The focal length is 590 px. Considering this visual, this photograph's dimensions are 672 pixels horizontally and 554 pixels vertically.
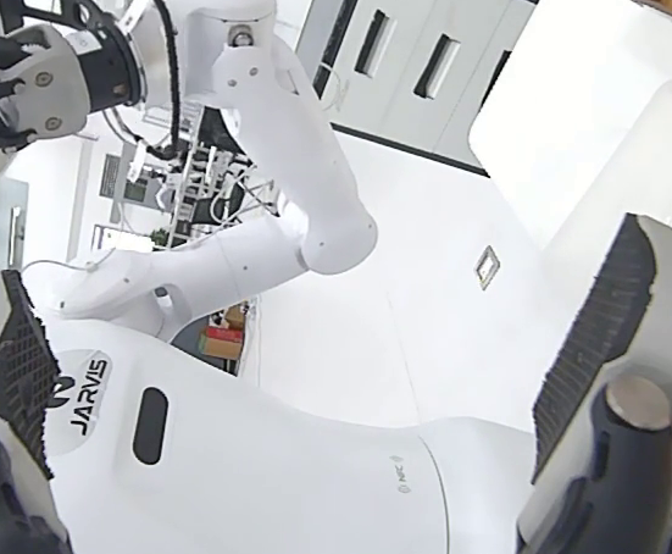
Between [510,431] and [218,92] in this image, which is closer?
[218,92]

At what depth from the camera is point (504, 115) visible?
2.887ft

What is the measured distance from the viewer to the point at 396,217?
318.7 cm

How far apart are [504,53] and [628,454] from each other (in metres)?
1.107

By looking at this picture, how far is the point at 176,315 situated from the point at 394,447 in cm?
25.6

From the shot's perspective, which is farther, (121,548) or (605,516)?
(121,548)

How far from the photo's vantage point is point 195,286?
1.978 feet

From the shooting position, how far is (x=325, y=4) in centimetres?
108.9

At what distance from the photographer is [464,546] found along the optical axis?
486 mm

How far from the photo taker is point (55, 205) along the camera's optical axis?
5642 millimetres

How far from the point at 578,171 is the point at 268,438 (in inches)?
18.52

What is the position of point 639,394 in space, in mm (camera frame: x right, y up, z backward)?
(38, -15, -75)

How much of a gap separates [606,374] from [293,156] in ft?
1.541

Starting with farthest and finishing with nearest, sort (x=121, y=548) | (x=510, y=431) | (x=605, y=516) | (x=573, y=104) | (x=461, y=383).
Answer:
(x=461, y=383) → (x=573, y=104) → (x=510, y=431) → (x=121, y=548) → (x=605, y=516)

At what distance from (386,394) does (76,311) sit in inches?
97.29

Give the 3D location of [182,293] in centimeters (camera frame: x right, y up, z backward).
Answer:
(-16.3, -1.8, -60.0)

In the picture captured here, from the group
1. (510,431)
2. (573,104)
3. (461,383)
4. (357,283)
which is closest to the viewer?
(510,431)

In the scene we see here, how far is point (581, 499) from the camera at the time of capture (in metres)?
0.068

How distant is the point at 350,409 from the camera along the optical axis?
10.787 ft

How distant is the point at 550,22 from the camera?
79.4 centimetres

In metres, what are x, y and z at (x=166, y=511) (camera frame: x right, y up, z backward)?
(-0.121, -0.163, -0.413)

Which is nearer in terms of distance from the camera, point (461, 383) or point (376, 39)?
point (376, 39)

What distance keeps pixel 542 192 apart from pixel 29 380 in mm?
733
